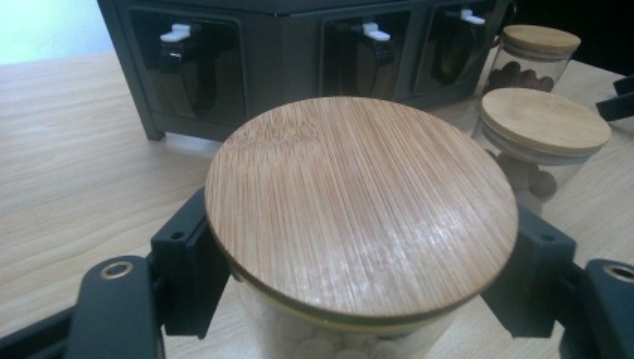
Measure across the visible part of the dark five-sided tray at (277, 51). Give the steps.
Real size ≈ 32.2 cm
Edges: (123, 70), (483, 70)
Size in the image = 483 - 123 = 360 px
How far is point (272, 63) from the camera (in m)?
0.207
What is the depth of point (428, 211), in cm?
6.7
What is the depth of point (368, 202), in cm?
6.8
